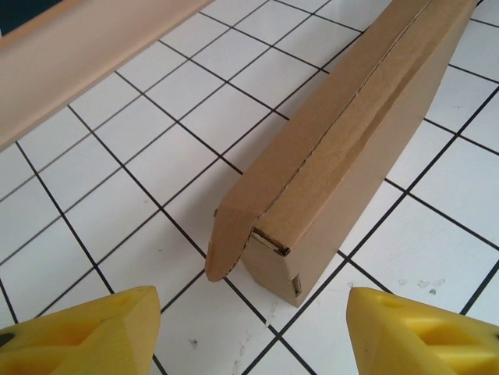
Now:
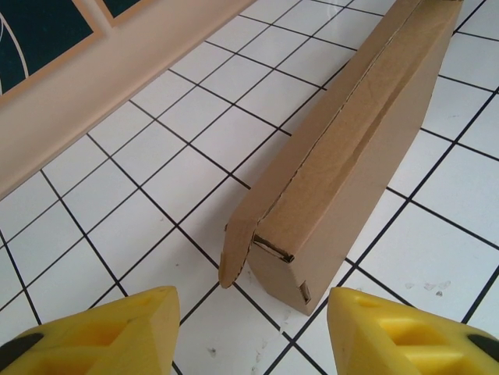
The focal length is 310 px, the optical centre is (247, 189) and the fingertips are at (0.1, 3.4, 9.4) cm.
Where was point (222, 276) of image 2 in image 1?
[209, 267]
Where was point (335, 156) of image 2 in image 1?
[340, 140]
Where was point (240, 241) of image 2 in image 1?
[234, 232]
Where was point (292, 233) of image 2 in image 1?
[289, 223]
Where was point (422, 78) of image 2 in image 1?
[438, 60]
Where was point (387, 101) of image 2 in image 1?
[401, 83]
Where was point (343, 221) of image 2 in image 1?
[341, 213]
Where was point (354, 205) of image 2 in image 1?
[353, 197]
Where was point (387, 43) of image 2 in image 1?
[413, 20]
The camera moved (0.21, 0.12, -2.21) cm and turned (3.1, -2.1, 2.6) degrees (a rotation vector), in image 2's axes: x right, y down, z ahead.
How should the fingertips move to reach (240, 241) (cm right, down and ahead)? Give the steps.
Same point in image 1: (234, 232)
Lens distortion: small
Corrected for the turn = (234, 232) rotated by (-3.1, 2.1, -2.6) degrees = (248, 249)
Parallax in x = 248 - 240 = 8 px, too small to triangulate
Depth ≈ 19.3 cm
Right of the camera = (x - centre x) * depth / focal length = (240 - 247) * 19.3 / 310 = -0.4 cm
Down from the camera = (y - centre y) * depth / focal length = (241 - 189) * 19.3 / 310 = 3.2 cm
Offset = (right, down, depth) - fingertips = (-0.4, 3.2, 19.3) - (0.1, 3.4, 9.4) = (-0.5, -0.2, 9.9) cm
Between the fingers? no
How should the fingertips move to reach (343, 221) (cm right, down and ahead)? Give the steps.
Same point in image 1: (341, 213)
Lens distortion: small
Corrected for the turn = (341, 213) rotated by (-3.1, 2.1, -2.6) degrees = (355, 226)
Parallax in x = 355 - 343 = 12 px
Pixels from centre = 355 - 247 = 108 px
Depth = (focal length * move right - pixels from centre * move ahead) / parallax = (310 * 0.21 - 108 * (-2.21)) / 12 = (65.1 - (-238.68)) / 12 = 303.78 / 12 = 25.3 cm
Right of the camera = (x - centre x) * depth / focal length = (343 - 247) * 25.3 / 310 = 7.8 cm
Down from the camera = (y - centre y) * depth / focal length = (221 - 189) * 25.3 / 310 = 2.6 cm
Offset = (right, down, depth) - fingertips = (7.8, 2.6, 25.3) - (0.1, 3.4, 9.4) = (7.7, -0.8, 15.9) cm
Between the fingers? no
